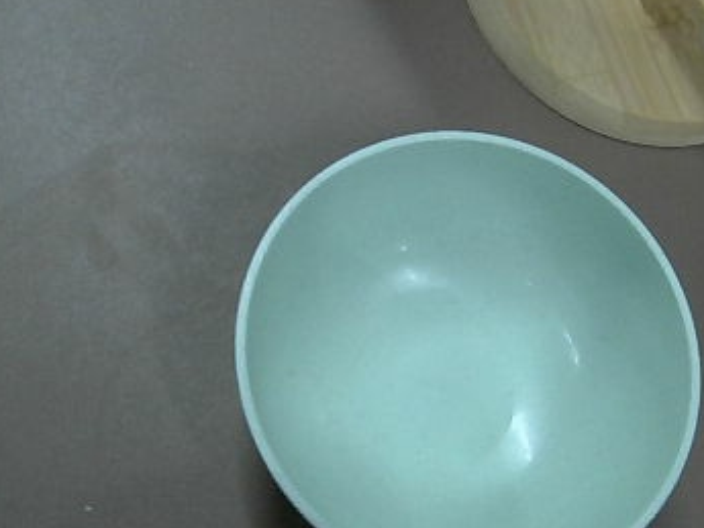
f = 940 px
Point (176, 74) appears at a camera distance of 0.34m.
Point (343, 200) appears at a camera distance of 0.28m.
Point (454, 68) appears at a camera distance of 0.36m.
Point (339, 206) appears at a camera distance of 0.28m.
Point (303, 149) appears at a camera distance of 0.34m.
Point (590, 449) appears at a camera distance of 0.29m.
